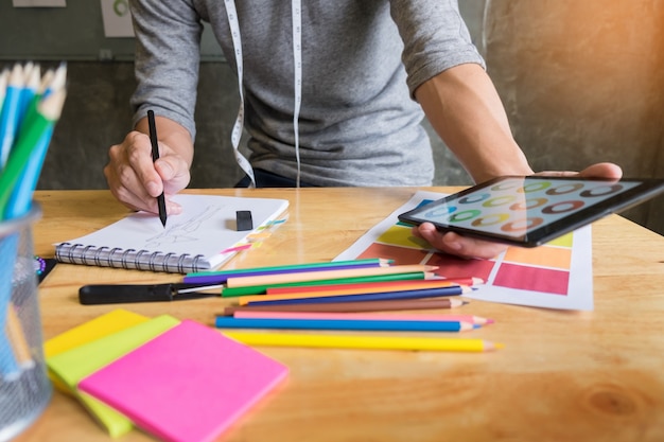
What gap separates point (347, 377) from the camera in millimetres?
341

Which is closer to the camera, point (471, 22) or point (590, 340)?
point (590, 340)

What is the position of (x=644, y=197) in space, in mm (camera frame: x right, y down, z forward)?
(275, -21, 469)

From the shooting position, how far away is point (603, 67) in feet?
4.69

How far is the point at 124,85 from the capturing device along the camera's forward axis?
1456 millimetres

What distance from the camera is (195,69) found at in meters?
1.02

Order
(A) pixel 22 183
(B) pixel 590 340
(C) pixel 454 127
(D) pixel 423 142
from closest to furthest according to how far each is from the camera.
(A) pixel 22 183 → (B) pixel 590 340 → (C) pixel 454 127 → (D) pixel 423 142

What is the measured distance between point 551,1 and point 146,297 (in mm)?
1332

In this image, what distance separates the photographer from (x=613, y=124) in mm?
1474

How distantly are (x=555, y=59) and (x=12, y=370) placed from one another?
1.47 metres

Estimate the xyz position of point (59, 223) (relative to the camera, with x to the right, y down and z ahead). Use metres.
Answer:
(-0.34, 0.00, 0.67)

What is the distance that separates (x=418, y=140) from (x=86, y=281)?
750mm

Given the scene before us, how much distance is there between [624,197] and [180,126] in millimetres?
704

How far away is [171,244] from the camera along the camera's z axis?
55 centimetres

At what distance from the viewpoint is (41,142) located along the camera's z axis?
0.27 m

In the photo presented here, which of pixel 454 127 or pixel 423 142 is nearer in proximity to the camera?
pixel 454 127

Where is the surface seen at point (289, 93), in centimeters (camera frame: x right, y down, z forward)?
(-8, -25, 104)

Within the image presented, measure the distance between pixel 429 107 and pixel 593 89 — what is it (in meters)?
0.90

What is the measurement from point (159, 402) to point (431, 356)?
177mm

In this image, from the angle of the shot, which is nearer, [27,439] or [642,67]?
[27,439]

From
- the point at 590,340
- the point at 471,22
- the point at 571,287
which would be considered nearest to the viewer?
the point at 590,340

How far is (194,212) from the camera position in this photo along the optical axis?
0.67 metres

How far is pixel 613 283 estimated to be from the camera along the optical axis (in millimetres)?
487
